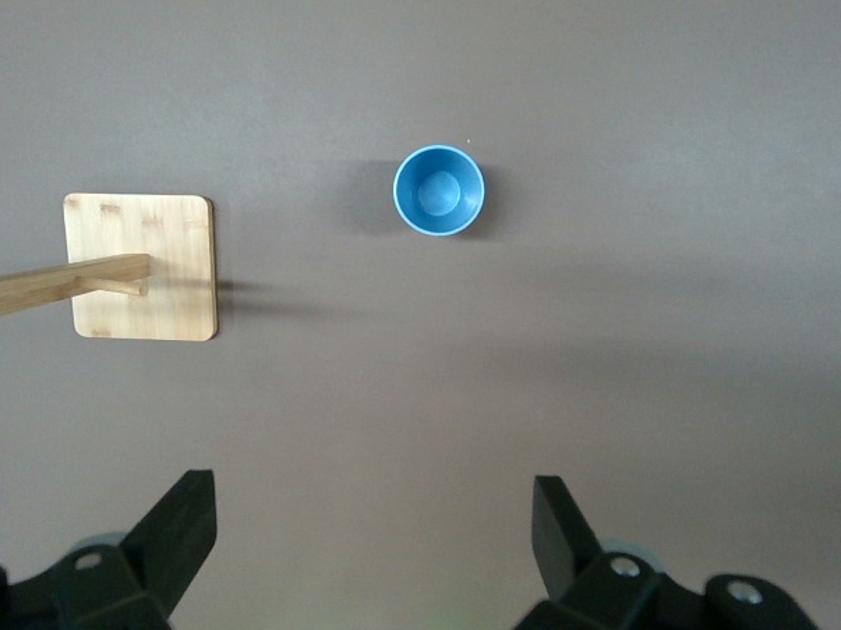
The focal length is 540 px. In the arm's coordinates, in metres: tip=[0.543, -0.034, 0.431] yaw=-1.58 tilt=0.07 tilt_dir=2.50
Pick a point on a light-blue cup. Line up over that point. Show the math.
Light-blue cup: pixel (440, 184)
Spot straight below the gripper: (415, 302)
Offset right in the picture ≈ 0.028 m
Offset up in the picture ≈ 0.126 m
Picture right, in the arm's axes = (cos(yaw), sin(yaw)) = (cos(-1.58), sin(-1.58)) = (-0.009, -1.000)
Picture up, in the arm's axes = (-sin(yaw), cos(yaw)) = (1.000, -0.009)
Move = offset right × picture right + offset up × picture up = 0.028 × (-0.009, -1.000) + 0.126 × (1.000, -0.009) = (0.126, -0.029) m
Target = tip + move = (0.543, -0.034) + (0.126, -0.029) = (0.669, -0.063) m
Length of the move = √(0.126² + (-0.029)²) = 0.129 m
Lined up already (within 0.02 m)? 0.129 ≥ 0.02, so no
